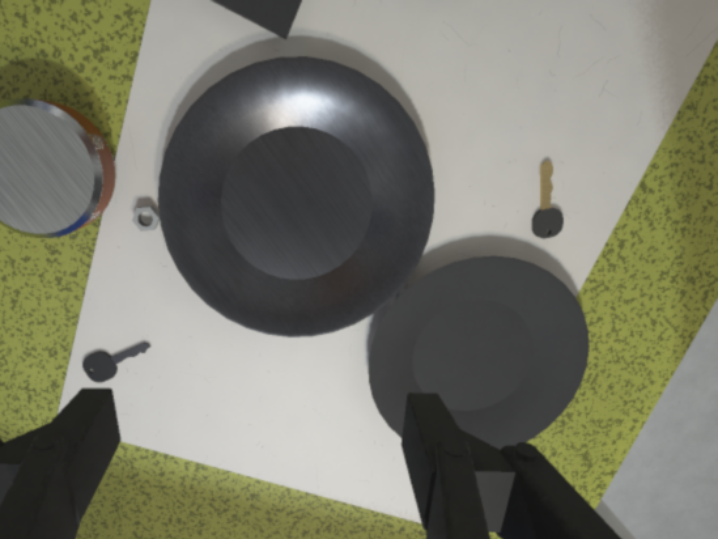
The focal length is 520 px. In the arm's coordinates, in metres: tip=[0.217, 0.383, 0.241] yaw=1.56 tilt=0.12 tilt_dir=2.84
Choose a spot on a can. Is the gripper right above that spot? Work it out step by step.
Can: at (39, 168)
Where the gripper would land: (275, 236)
Error right in the image ≈ -0.146 m
Error up in the image ≈ 0.046 m
Image right, in the arm's axes = (cos(yaw), sin(yaw)) = (cos(1.56), sin(1.56)) = (0.011, 1.000)
Image up, in the arm's axes = (-sin(yaw), cos(yaw)) = (-1.000, 0.011)
Move = error right * image right + error up * image up = -0.146 * (0.011, 1.000) + 0.046 * (-1.000, 0.011) = (-0.048, -0.145) m
Goal = tip + move = (0.217, 0.383) + (-0.048, -0.145) = (0.169, 0.238) m
Length of the move = sqrt((-0.048)^2 + (-0.145)^2) = 0.153 m
Lined up (within 0.02 m)? 0.153 >= 0.02, so no
